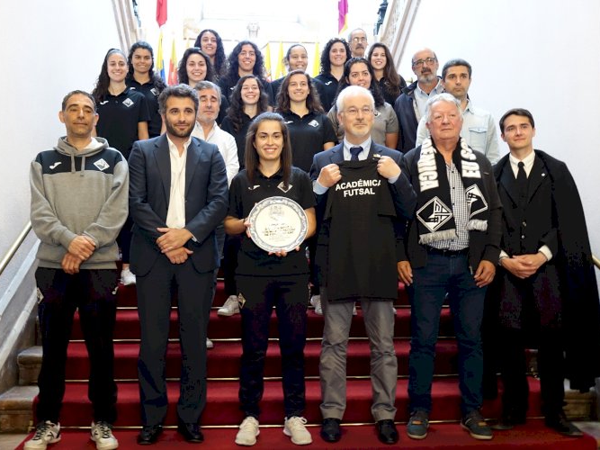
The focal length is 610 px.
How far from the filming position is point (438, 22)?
7.71 m

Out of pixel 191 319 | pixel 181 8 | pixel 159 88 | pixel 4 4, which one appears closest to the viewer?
pixel 191 319

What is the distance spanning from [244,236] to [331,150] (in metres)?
0.74

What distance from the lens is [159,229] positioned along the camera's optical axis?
325 cm

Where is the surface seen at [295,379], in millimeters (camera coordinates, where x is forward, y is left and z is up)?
(3369, 25, -854)

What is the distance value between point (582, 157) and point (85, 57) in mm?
4884

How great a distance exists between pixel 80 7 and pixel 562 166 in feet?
15.9

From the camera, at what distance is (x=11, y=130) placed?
13.7 feet

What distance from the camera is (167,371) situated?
12.9 feet

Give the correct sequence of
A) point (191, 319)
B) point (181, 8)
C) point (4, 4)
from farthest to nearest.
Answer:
1. point (181, 8)
2. point (4, 4)
3. point (191, 319)

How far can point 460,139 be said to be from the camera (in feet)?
12.1

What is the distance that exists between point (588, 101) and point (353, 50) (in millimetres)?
2776

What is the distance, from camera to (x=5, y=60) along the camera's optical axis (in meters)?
4.04

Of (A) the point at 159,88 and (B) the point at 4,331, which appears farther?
(A) the point at 159,88

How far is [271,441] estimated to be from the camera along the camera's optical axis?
11.0 ft

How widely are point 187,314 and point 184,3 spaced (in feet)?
42.0

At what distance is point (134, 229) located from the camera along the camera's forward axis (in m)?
3.39

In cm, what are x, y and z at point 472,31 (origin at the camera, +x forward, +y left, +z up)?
(665, -187, 210)

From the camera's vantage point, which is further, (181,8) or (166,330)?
(181,8)

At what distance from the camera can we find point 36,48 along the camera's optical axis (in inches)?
185

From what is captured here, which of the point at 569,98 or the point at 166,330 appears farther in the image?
the point at 569,98

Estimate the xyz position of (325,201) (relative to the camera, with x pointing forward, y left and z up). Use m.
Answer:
(3.52, -0.14, 0.14)

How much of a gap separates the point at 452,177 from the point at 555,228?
69 cm
